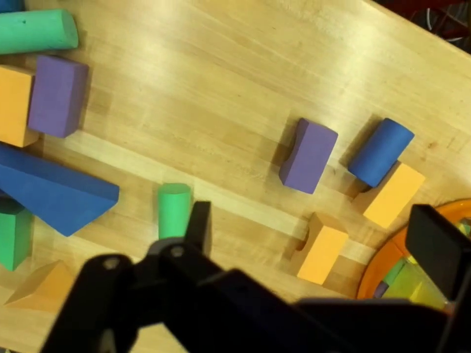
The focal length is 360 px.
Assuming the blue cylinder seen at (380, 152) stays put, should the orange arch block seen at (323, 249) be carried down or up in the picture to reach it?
up
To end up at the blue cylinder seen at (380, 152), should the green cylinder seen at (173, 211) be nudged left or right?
right
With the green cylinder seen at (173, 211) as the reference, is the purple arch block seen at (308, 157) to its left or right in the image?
right
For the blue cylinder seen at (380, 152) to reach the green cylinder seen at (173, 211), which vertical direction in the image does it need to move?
down
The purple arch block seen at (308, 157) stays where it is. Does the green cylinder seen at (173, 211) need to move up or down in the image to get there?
up
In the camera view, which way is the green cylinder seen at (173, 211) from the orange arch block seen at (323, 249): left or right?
left
